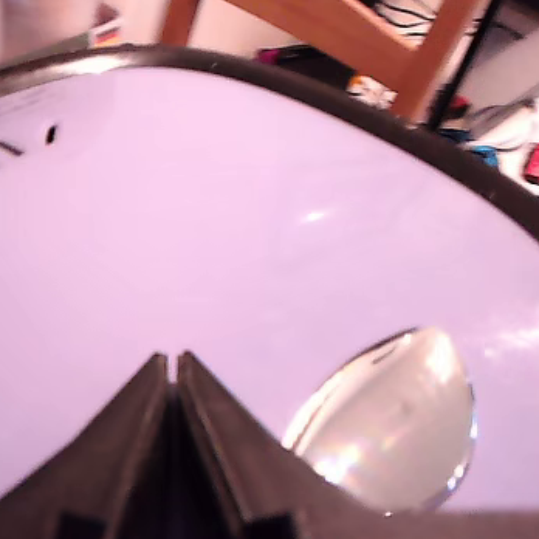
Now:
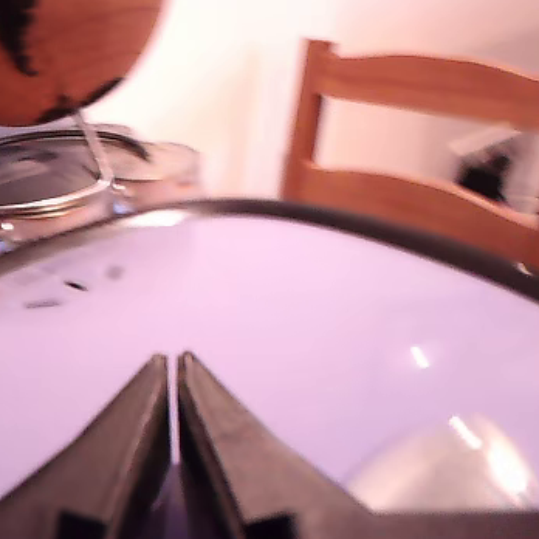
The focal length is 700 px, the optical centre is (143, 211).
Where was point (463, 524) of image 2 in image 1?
on the gripper
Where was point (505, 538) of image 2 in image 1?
on the gripper
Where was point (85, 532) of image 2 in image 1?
on the gripper
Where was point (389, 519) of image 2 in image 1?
on the gripper
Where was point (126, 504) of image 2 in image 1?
on the gripper
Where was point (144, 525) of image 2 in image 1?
on the gripper
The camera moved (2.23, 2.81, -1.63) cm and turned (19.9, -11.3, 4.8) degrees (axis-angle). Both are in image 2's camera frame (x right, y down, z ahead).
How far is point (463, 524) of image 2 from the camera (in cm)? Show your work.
Match in image 1: it moves with the camera, so can't triangulate
Estimated depth ≈ 5.6 cm
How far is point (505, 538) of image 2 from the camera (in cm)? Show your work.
Match in image 1: it moves with the camera, so can't triangulate
Estimated depth ≈ 5.4 cm
